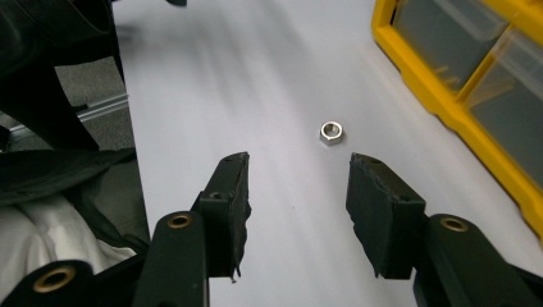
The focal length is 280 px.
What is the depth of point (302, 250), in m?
0.23
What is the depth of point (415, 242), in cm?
7.1
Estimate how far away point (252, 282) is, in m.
0.23
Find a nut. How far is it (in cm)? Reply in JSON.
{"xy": [331, 129], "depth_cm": 27.7}
